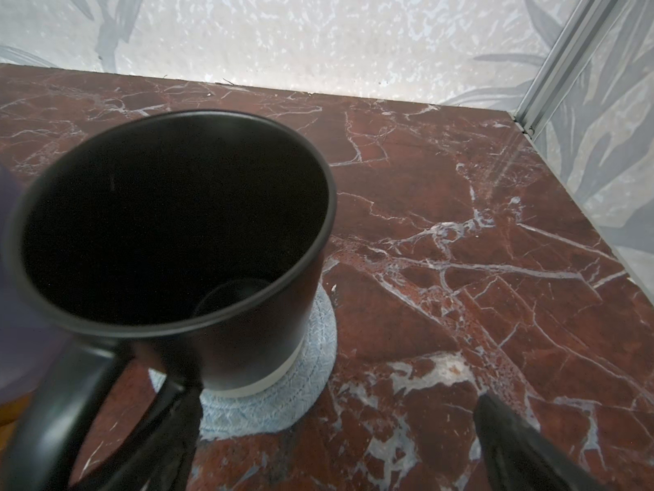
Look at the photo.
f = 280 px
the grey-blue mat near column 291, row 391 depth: 14.6 cm
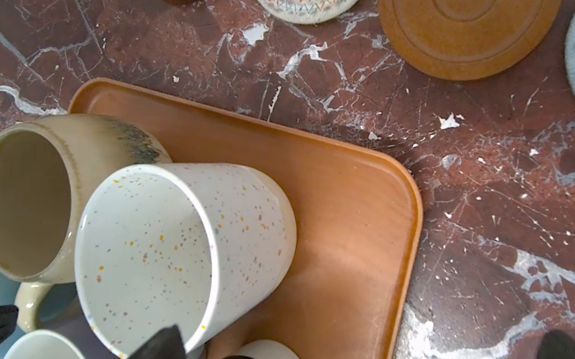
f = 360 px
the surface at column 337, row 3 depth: 23.5 cm
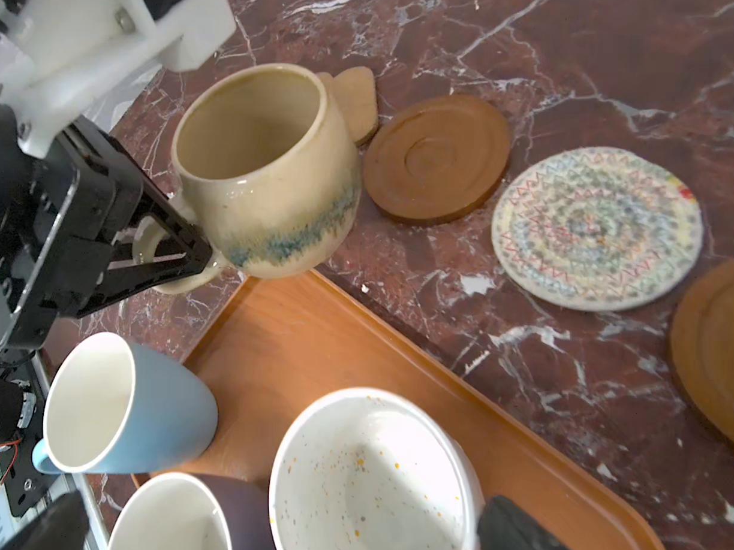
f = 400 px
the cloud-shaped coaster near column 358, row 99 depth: 39.7 cm
